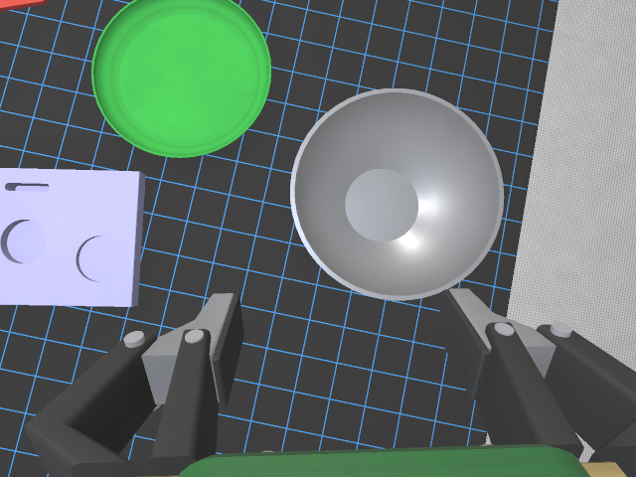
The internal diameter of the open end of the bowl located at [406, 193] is 6.6 in.
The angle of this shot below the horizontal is 85°.
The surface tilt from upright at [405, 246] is 55°.
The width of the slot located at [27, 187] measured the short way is 0.3 in.
